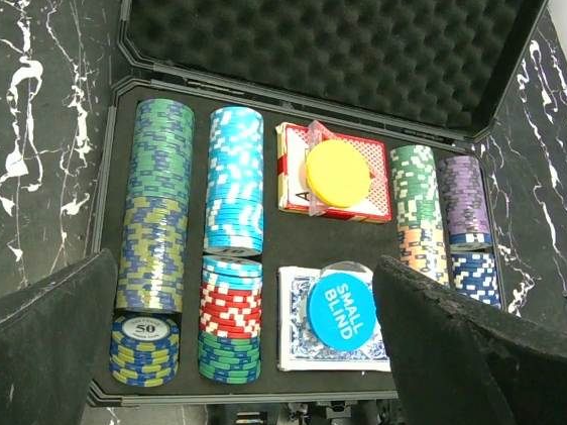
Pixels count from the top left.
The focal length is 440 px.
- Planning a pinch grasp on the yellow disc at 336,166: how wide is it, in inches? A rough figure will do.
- Approximately 2 inches
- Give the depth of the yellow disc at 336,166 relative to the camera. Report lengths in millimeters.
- Approximately 306 millimeters
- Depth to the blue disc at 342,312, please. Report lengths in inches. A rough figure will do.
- Approximately 11 inches
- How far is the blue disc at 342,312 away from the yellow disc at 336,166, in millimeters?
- Approximately 100 millimeters
